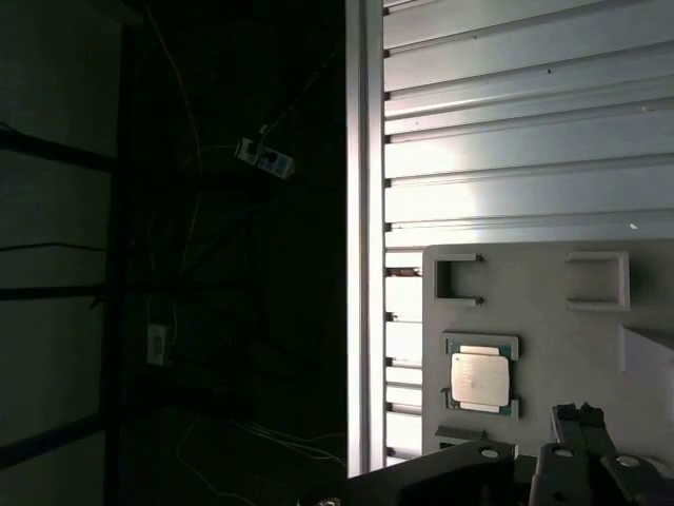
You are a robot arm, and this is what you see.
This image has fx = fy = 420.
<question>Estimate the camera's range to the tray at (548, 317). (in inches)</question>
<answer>Looks like 10.5 inches.</answer>
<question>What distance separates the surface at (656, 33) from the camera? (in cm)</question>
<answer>The camera is 25.0 centimeters from the surface at (656, 33).</answer>
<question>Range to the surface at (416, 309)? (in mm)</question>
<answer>I'd say 310 millimeters.</answer>
